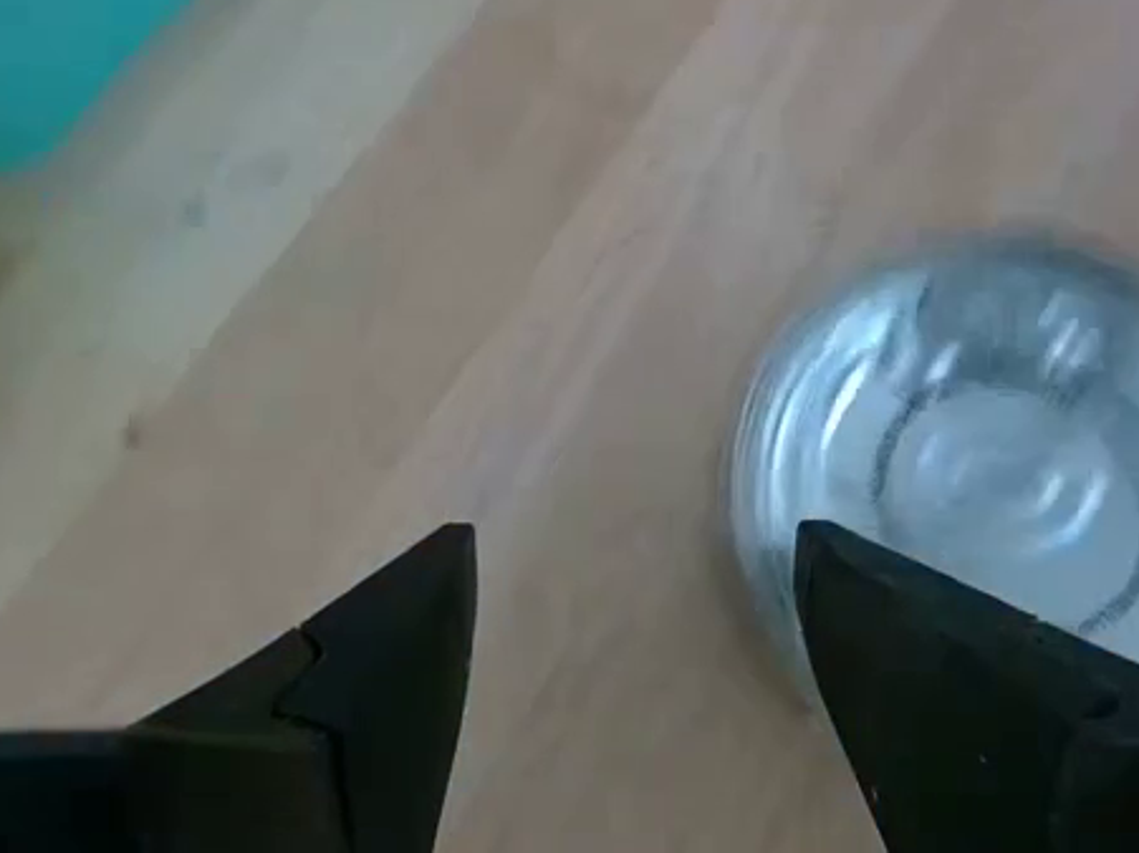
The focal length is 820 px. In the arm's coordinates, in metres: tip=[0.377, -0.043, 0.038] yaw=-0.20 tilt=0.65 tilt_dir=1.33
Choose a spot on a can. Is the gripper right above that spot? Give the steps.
Can: pixel (1008, 478)
Where the gripper would land: (608, 582)
Offset right in the image ≈ 0.064 m
Offset up in the image ≈ 0.014 m
Image right, in the arm's axes = (cos(yaw), sin(yaw)) = (cos(-0.20), sin(-0.20)) = (0.980, -0.199)
Image up, in the arm's axes = (-sin(yaw), cos(yaw)) = (0.199, 0.980)
Move = offset right × image right + offset up × image up = 0.064 × (0.980, -0.199) + 0.014 × (0.199, 0.980) = (0.066, 0.001) m
New position = tip + move = (0.377, -0.043) + (0.066, 0.001) = (0.443, -0.042) m
Distance to move = √(0.066² + 0.001²) = 0.066 m
Lined up (within 0.02 m)? 0.066 ≥ 0.02, so no
